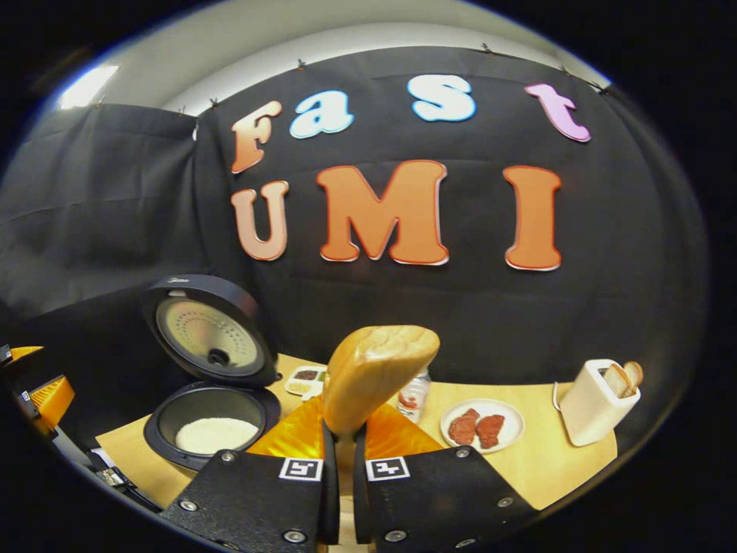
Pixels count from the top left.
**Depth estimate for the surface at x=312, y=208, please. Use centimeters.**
About 66.8 cm from the camera.

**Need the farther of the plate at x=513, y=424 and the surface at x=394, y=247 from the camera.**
The surface at x=394, y=247 is the more distant one.

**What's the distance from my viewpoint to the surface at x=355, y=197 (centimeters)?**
61.9 cm.

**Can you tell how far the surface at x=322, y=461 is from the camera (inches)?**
The surface at x=322, y=461 sits about 2.5 in away.

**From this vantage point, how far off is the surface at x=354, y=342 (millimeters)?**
Its depth is about 87 mm.

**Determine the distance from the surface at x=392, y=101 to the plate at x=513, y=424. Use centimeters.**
That's roughly 97.4 cm.

